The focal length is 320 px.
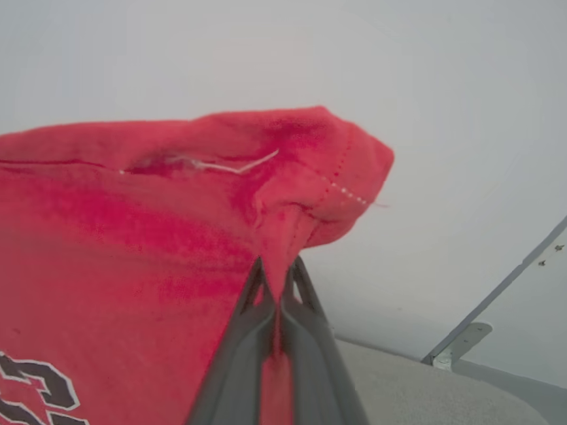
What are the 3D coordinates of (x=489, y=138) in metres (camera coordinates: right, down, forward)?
(0.231, -0.084, 0.370)

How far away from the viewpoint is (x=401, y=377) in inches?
17.04

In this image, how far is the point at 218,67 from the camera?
357mm

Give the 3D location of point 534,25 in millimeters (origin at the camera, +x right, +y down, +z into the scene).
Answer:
(226, -168, 289)

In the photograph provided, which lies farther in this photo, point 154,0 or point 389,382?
point 389,382

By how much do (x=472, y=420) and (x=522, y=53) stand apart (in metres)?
0.42

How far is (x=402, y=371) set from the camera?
0.44m

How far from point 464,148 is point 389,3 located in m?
0.18

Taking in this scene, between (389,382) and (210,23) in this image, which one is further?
(389,382)

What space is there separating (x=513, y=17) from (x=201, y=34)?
29.6cm

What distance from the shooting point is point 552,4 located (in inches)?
10.85

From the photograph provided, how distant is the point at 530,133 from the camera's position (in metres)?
0.36

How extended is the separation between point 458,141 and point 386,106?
9.5cm

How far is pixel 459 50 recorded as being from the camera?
31.3cm

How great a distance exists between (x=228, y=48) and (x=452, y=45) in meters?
0.22

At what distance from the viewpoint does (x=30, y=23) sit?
0.35m

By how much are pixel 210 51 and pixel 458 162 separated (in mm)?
314

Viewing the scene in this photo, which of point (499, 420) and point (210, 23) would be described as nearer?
point (210, 23)

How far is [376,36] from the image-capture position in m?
0.32

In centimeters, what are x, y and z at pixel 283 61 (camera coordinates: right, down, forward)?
(0.0, -16.2, 34.3)

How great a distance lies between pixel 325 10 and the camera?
305mm
